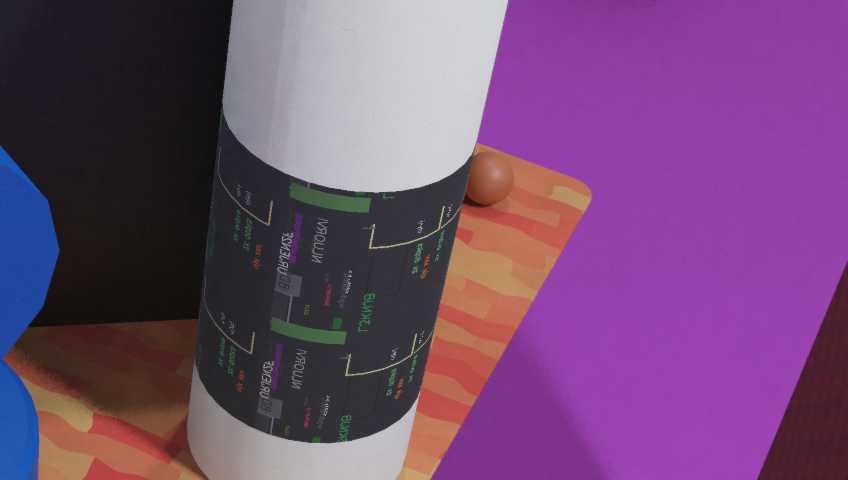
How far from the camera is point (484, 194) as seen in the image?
791 millimetres

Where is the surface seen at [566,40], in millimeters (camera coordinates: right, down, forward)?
(214, -299, 2478)

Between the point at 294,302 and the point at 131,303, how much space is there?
0.490ft

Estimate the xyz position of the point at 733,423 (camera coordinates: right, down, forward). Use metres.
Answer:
(0.349, 0.207, 1.862)

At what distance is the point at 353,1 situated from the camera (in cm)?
49.1

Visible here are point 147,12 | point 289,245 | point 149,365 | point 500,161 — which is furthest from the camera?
point 500,161

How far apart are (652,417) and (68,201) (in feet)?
4.201

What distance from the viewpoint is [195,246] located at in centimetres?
68.0

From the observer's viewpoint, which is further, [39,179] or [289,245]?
[39,179]

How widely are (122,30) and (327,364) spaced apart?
5.73 inches

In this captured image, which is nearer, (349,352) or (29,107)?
(349,352)

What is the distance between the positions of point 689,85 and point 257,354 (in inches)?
75.75

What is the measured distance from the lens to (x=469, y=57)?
518 millimetres

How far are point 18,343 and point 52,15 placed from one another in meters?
0.151

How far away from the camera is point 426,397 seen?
69.0 centimetres

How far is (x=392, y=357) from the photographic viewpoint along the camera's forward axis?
58.9cm

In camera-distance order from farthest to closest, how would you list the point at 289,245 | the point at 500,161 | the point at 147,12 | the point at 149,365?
the point at 500,161 → the point at 149,365 → the point at 147,12 → the point at 289,245

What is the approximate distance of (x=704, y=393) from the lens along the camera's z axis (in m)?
1.895

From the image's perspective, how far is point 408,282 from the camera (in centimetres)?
56.8

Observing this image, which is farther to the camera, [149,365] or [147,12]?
[149,365]

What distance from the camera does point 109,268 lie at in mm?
675

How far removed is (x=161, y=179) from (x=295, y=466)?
0.424 feet

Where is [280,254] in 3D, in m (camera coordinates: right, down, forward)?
(-0.048, 0.005, 0.553)
